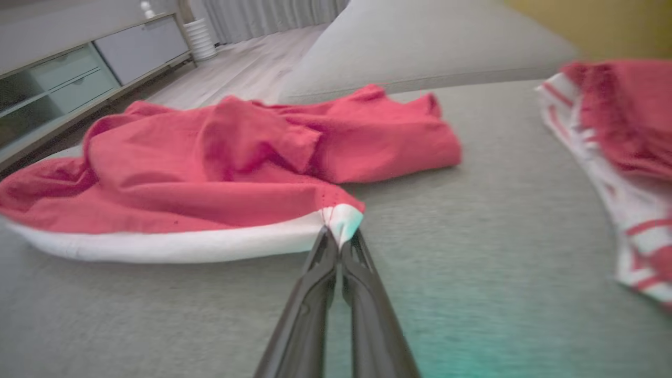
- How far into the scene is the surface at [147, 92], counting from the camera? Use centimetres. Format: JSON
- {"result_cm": 223.2}
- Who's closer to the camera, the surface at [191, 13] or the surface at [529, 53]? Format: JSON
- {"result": "surface at [529, 53]"}
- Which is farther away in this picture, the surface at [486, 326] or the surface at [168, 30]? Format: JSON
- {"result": "surface at [168, 30]"}
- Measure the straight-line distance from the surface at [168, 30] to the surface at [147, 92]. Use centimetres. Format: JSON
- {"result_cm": 58.0}
